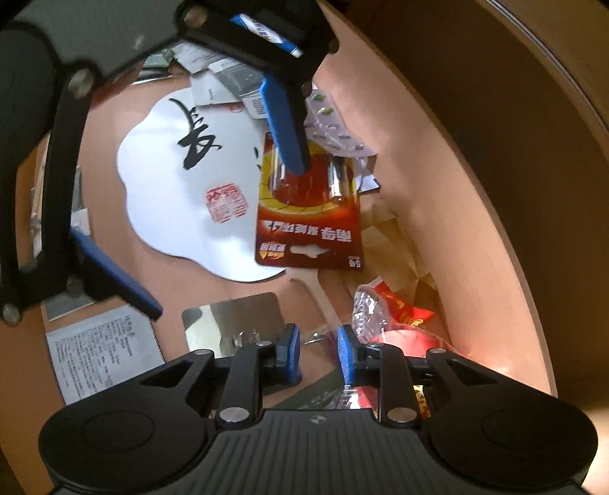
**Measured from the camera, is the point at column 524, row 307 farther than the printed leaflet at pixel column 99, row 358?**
yes

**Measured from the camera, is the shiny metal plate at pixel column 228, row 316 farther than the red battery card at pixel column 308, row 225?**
no

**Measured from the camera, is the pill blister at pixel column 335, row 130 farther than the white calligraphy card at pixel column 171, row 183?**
yes

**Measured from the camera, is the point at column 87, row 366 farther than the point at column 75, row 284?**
yes

